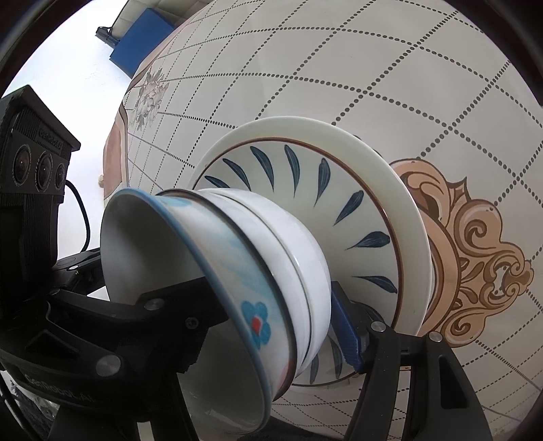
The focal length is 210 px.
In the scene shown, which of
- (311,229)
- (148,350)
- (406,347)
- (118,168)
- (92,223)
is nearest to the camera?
(148,350)

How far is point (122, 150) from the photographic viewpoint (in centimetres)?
40.1

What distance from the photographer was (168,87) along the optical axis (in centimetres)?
24.1

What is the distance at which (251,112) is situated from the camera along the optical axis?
166 mm

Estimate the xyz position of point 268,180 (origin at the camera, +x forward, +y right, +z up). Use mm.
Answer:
(139, 0, 34)

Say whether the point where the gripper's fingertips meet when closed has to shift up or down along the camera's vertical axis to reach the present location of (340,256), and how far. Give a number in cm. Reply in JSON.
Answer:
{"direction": "up", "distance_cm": 2.1}

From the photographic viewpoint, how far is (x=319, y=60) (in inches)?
4.69

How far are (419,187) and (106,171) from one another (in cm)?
78.5

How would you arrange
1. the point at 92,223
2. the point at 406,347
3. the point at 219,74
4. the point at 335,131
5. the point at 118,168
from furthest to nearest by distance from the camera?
1. the point at 92,223
2. the point at 118,168
3. the point at 219,74
4. the point at 335,131
5. the point at 406,347

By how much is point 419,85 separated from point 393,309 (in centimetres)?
13.9

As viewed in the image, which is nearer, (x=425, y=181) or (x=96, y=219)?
(x=425, y=181)

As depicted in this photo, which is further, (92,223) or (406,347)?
(92,223)

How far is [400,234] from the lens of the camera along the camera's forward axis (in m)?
0.079

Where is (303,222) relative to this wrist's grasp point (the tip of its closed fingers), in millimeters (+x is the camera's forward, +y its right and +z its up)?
(3, 21, 42)

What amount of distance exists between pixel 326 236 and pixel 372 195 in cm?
4.5

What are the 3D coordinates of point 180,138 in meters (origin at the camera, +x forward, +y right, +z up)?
(0.236, -0.117, 0.119)

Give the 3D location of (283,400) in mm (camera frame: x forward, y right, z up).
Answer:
(222, 19, -240)

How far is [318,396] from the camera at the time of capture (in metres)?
0.184

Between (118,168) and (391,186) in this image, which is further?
(118,168)

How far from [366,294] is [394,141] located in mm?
97

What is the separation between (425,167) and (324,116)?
78mm

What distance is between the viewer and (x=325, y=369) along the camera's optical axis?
0.118m

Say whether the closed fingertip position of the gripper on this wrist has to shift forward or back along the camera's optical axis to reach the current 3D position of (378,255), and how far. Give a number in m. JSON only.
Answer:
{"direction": "back", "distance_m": 0.032}

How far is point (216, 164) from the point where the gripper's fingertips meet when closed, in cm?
9.3

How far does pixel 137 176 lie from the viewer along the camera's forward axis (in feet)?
1.139

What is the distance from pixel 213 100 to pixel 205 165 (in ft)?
0.332

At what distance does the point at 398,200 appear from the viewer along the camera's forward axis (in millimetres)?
78
